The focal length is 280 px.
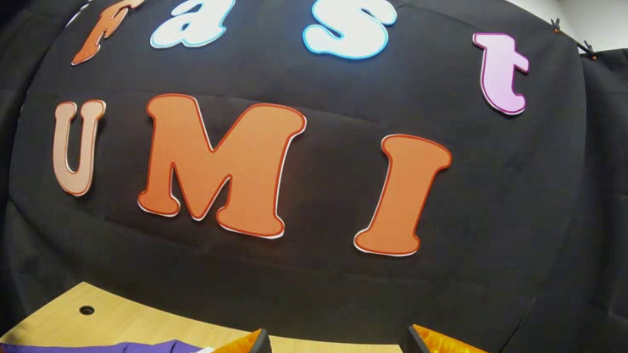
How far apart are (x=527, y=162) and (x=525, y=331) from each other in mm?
629

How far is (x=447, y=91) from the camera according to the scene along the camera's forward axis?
0.521 meters

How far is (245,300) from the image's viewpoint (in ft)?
2.057

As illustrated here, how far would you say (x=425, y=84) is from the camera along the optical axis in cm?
51.8

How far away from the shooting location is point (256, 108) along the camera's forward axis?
51.5cm

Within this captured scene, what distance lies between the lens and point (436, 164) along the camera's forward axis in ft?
1.772

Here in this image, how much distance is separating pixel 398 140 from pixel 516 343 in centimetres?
86.4

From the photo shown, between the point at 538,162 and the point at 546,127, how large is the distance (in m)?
0.117

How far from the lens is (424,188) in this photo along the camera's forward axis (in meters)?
0.549

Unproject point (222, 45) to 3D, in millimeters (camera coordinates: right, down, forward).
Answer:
(-198, -331, 511)

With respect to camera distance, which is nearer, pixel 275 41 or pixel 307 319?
pixel 275 41

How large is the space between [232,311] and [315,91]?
0.655 meters

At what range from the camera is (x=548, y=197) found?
55.3 cm

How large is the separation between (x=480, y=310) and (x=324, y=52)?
890mm

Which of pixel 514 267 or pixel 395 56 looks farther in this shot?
pixel 514 267

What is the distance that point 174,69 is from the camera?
0.512 meters

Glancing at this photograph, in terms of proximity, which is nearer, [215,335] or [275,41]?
[275,41]

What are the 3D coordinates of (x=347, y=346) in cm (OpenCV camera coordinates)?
(9.9, 57.9, 67.4)

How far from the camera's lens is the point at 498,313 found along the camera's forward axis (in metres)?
0.625

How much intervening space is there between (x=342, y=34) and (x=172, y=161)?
0.465 metres

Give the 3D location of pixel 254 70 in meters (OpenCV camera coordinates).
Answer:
(-0.121, -0.248, 0.514)
